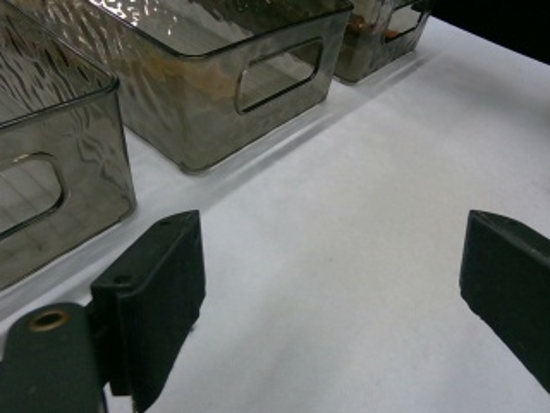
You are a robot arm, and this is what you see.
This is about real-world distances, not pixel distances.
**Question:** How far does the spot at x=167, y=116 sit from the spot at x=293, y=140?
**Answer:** approx 3.7 in

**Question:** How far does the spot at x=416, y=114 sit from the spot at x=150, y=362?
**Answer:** approx 12.2 in

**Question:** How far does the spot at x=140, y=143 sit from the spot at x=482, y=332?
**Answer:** approx 8.9 in

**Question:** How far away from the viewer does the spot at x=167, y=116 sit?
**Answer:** Around 8.3 in.

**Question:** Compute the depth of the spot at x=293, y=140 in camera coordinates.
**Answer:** Roughly 10.6 in from the viewpoint.

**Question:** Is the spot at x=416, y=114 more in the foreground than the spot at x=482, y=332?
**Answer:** no

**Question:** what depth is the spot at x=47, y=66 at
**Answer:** About 7.6 in.

